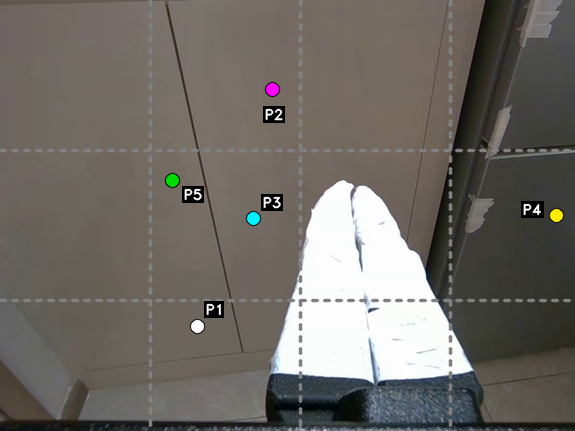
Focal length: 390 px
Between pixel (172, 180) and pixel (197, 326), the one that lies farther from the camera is pixel (197, 326).
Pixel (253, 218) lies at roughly 76.5 centimetres from the camera.
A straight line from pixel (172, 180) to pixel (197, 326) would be 44.0 centimetres long.
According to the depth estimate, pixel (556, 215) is 75.8 centimetres from the camera.
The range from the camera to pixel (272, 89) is 60.9 centimetres.
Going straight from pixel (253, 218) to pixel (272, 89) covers 25.8 centimetres.
